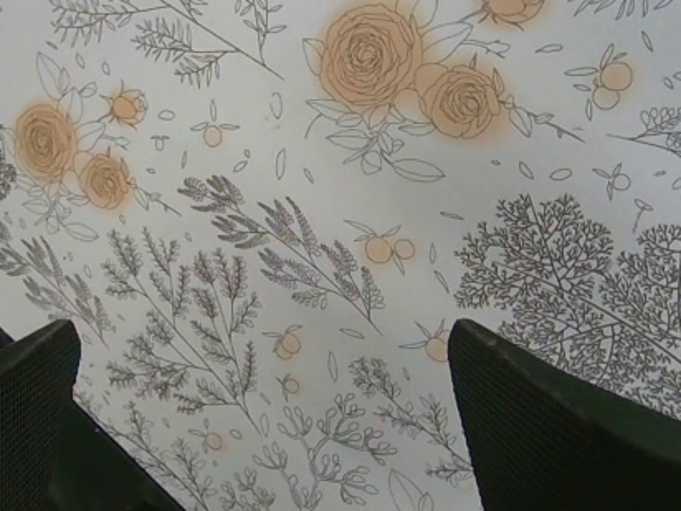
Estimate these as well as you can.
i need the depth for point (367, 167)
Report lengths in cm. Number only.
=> 26.7
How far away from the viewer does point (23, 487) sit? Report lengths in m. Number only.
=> 0.111
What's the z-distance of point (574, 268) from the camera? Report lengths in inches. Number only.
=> 9.9
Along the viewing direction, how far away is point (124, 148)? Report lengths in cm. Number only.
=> 30.1
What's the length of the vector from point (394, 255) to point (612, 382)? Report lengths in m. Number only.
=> 0.094
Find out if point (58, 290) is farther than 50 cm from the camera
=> no
